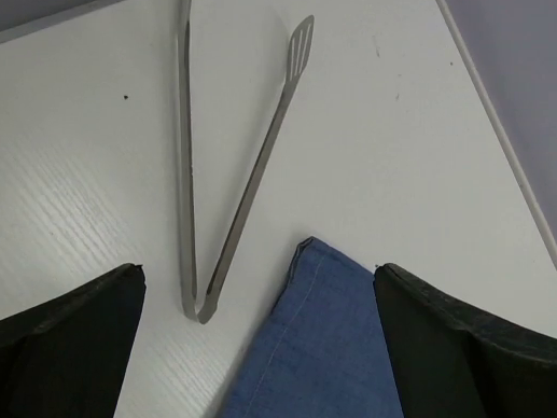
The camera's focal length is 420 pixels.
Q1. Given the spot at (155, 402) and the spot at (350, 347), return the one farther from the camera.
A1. the spot at (350, 347)

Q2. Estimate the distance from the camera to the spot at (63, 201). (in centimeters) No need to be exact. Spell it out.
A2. twenty-eight centimetres

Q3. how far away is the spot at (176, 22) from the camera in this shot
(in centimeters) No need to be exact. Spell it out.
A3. thirty-four centimetres

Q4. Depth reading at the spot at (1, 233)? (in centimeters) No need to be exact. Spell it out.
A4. twenty-six centimetres

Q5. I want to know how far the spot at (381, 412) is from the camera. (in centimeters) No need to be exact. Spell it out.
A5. thirty-nine centimetres

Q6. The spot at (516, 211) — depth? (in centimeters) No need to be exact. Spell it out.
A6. fifty-five centimetres

